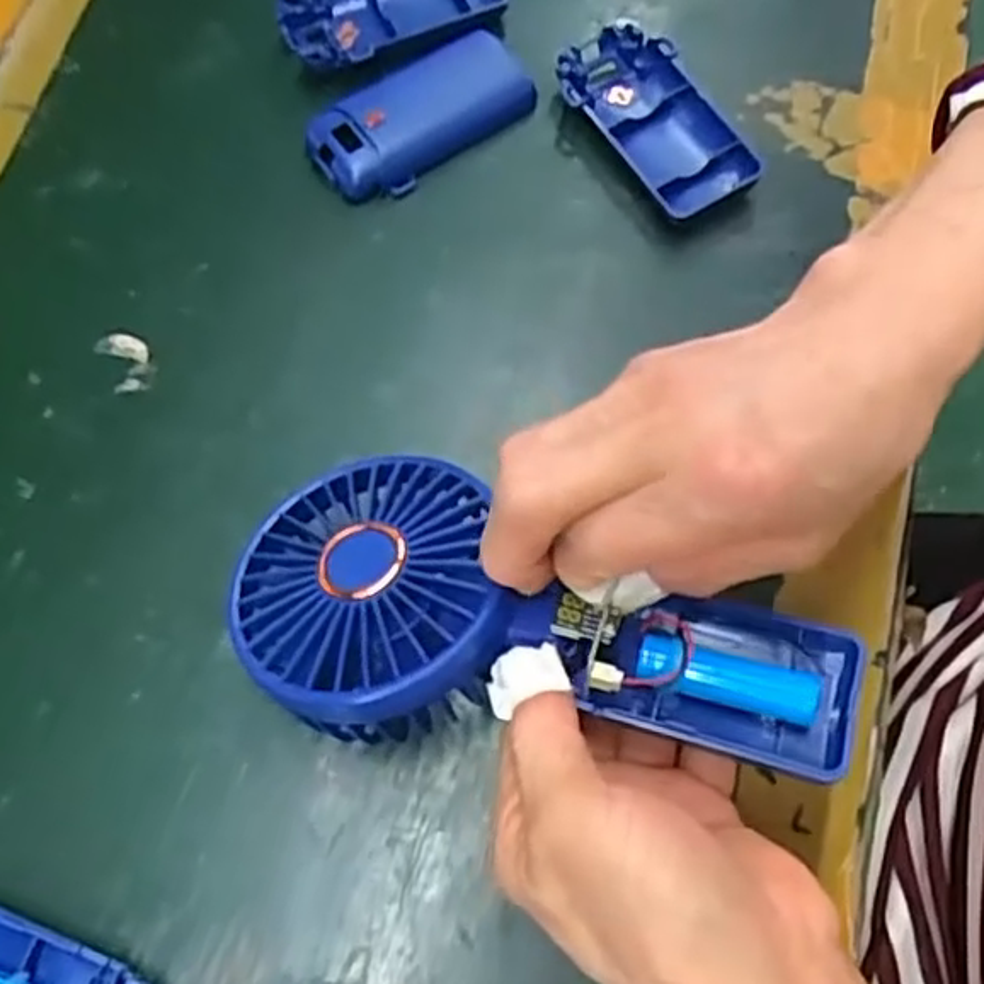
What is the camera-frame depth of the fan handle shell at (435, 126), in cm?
42.1
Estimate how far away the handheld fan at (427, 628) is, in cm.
29.6
